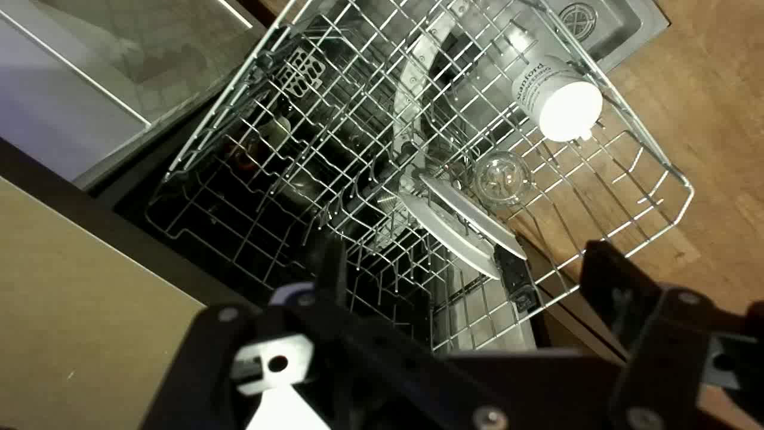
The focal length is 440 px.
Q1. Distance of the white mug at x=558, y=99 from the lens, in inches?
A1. Maybe 21.2 inches.

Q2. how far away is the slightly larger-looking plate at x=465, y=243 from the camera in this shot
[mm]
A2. Its depth is about 611 millimetres.

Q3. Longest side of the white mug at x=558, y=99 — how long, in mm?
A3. It's about 116 millimetres long.

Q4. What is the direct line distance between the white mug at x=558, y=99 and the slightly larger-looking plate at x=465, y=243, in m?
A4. That's roughly 0.220 metres.

